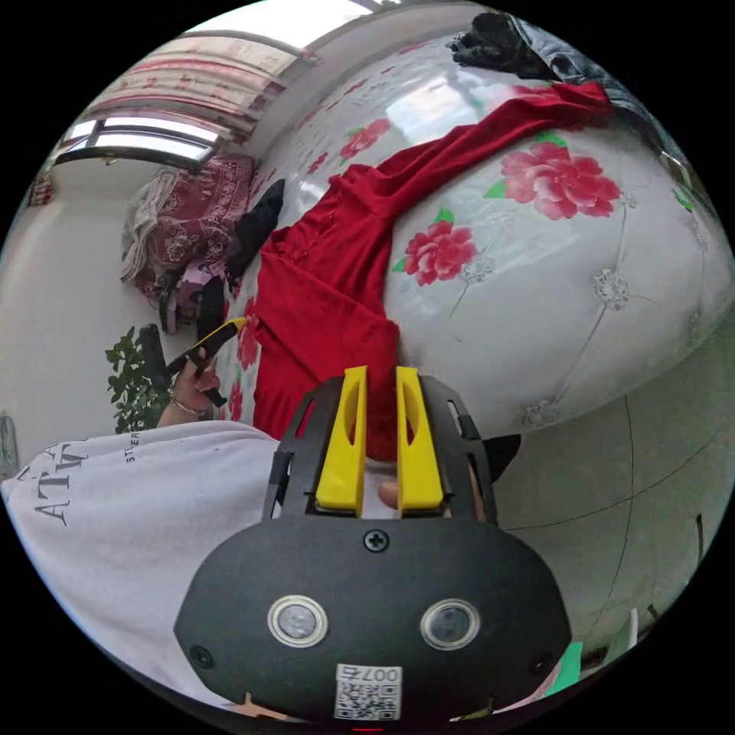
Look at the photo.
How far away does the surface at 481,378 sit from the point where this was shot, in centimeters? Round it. 16 cm or so.
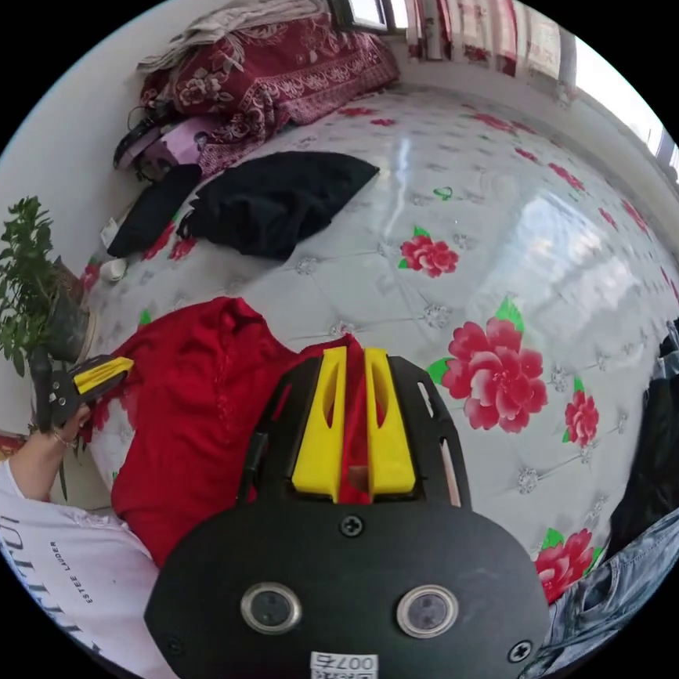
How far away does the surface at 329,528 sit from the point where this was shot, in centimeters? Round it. 4 cm or so.
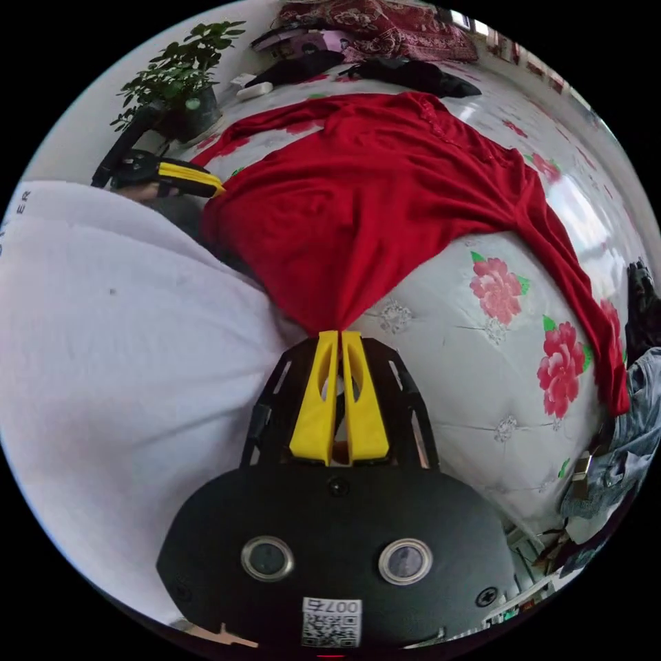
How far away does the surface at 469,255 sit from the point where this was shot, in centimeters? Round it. 18 cm or so.
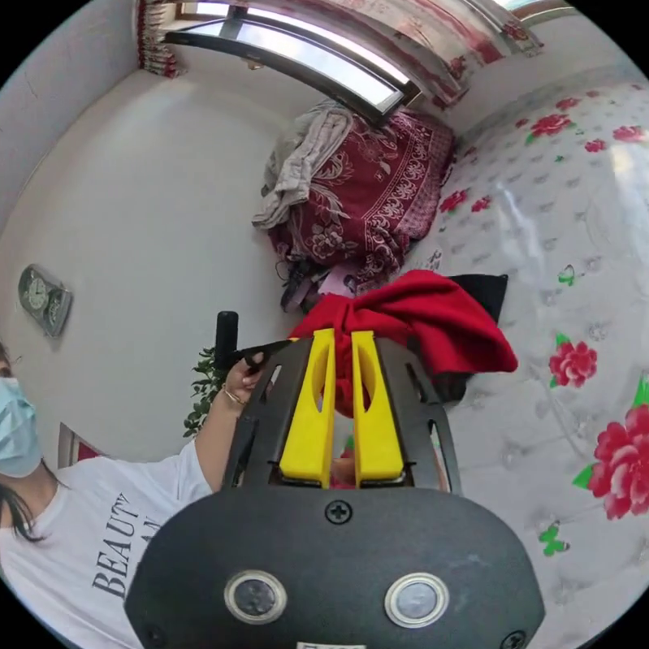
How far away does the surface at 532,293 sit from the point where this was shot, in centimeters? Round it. 33 cm or so.
